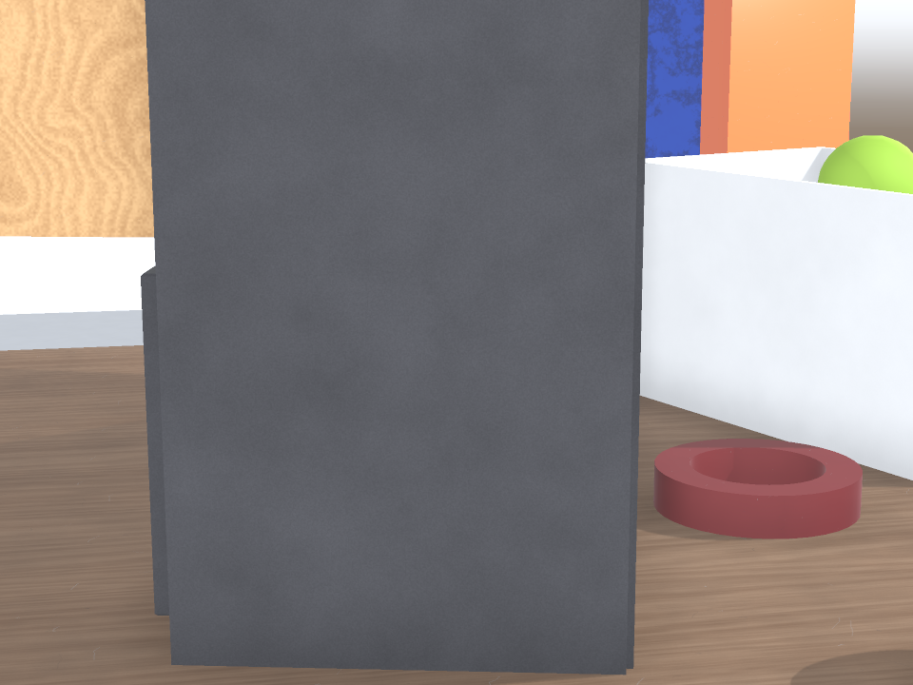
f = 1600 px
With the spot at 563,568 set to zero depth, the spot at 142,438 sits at 15.2 inches.
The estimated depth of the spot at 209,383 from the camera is 26.2 inches.
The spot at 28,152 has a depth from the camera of 26.5 inches.
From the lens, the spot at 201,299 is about 26.0 inches away.
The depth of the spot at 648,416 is 43.9 inches.
